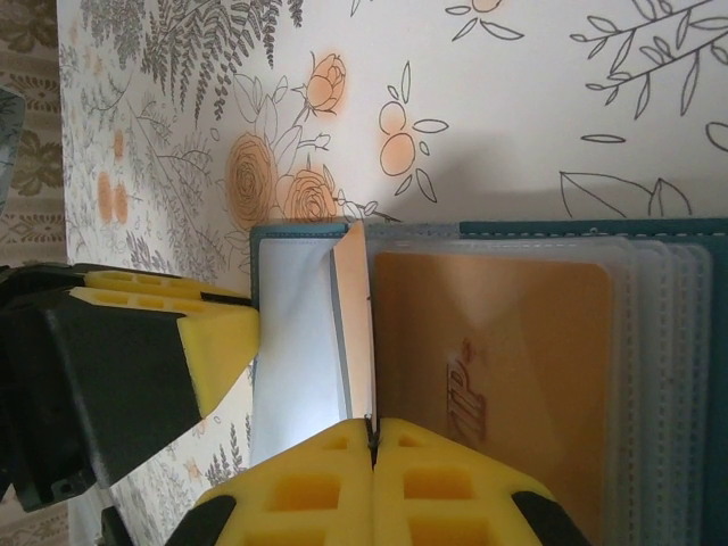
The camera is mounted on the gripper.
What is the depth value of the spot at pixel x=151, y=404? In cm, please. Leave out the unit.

13.5

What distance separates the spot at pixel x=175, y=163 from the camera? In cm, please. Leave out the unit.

23.0

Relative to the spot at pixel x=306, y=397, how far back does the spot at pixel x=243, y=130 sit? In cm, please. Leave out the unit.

3.0

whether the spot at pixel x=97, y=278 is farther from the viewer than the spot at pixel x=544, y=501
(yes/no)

Yes

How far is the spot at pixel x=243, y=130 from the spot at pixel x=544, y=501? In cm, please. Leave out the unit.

16.4

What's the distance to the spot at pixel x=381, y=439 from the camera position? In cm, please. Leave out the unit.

8.0

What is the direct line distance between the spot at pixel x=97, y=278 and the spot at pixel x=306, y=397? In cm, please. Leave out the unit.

8.7

